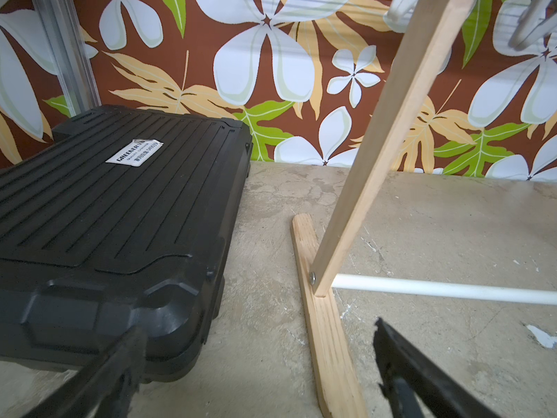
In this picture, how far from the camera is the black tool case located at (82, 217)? Approximately 18.0 centimeters.
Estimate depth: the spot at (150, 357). Approximately 13.5 centimeters.
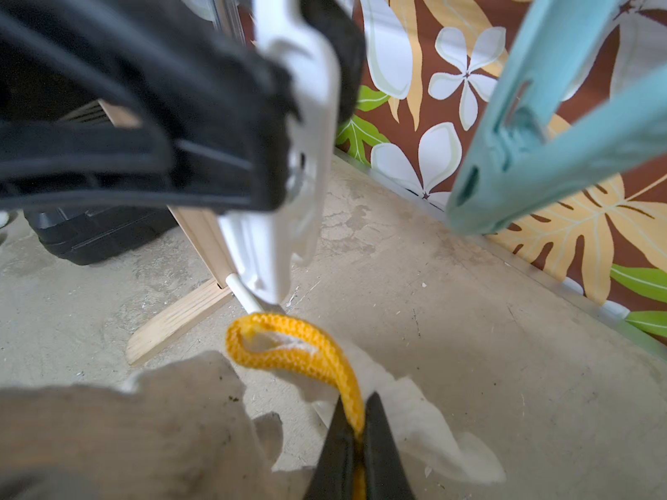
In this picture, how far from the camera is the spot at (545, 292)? Approximately 30.5 centimeters.
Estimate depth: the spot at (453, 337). Approximately 28.1 centimeters.
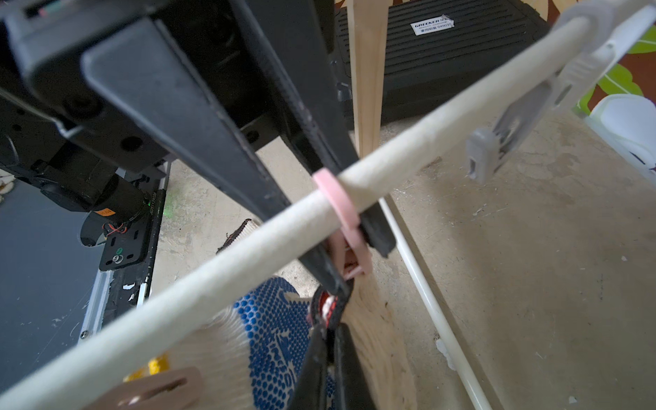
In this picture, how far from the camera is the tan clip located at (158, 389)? Approximately 8.4 centimeters.
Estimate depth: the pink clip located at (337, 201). Approximately 5.1 centimeters.
